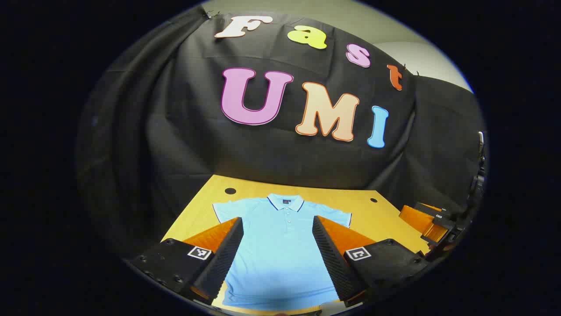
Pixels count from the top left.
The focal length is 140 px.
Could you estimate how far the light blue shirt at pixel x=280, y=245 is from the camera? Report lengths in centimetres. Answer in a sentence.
Seen from the camera, the light blue shirt at pixel x=280, y=245 lies at a depth of 34.5 centimetres.
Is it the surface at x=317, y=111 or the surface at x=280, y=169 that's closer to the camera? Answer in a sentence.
Between the surface at x=317, y=111 and the surface at x=280, y=169, the one more in the foreground is the surface at x=317, y=111.
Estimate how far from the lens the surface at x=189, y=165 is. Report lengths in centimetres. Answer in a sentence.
Seen from the camera, the surface at x=189, y=165 lies at a depth of 61.9 centimetres.
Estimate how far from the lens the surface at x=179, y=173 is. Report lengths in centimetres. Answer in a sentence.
The surface at x=179, y=173 sits 60.8 centimetres from the camera.
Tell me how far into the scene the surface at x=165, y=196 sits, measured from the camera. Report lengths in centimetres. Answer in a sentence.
From where the picture was taken, the surface at x=165, y=196 is about 61.3 centimetres away.
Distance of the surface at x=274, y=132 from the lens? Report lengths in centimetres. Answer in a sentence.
In camera coordinates, the surface at x=274, y=132 has a depth of 62.1 centimetres.
